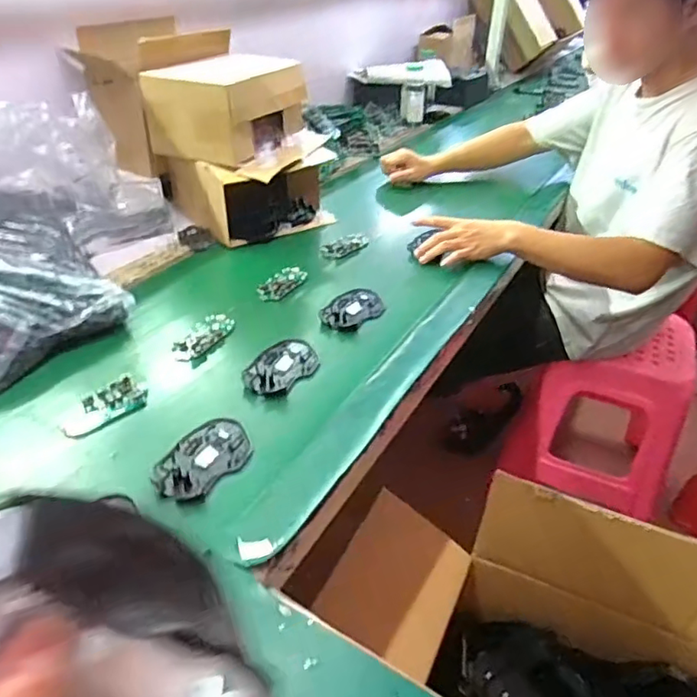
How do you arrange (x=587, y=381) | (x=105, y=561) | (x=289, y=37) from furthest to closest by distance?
(x=289, y=37) → (x=587, y=381) → (x=105, y=561)

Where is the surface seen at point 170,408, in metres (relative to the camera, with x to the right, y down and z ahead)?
(-0.205, 0.070, 0.665)

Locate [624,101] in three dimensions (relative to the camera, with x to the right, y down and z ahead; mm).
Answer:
(524, -469, 1082)

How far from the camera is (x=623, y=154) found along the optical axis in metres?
1.078

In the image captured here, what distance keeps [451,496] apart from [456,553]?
30.34 inches

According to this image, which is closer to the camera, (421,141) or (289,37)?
(289,37)

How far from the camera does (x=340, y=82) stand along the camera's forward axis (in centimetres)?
174.5

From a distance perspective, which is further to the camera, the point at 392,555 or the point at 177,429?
the point at 392,555

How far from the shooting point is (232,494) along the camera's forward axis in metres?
0.563

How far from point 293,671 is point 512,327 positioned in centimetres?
111.5

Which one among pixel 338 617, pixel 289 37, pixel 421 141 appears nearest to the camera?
pixel 338 617

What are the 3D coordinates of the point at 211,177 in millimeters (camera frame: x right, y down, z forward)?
(-223, -279, 934)

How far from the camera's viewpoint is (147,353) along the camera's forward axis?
74.2 cm

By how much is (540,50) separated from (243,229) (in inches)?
74.11

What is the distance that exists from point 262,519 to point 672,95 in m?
0.978

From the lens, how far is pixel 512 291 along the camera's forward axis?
1.380 m

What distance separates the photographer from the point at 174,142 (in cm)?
96.8

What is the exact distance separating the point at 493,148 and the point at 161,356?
39.68 inches

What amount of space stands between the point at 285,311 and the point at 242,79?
36.9 cm

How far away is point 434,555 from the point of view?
2.873ft

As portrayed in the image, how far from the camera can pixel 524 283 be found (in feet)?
4.423

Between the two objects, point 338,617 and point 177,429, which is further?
point 338,617

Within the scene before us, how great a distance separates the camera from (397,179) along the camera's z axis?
1.253 meters
